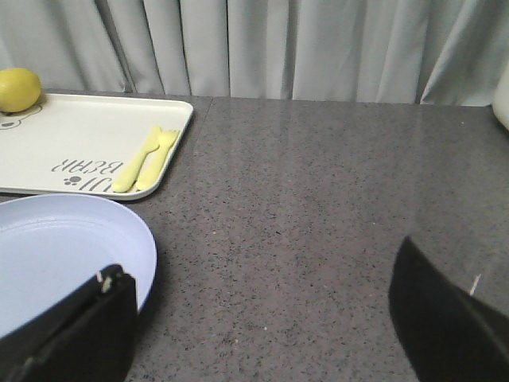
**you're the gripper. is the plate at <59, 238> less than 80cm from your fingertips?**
Yes

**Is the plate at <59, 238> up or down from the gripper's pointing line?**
Down

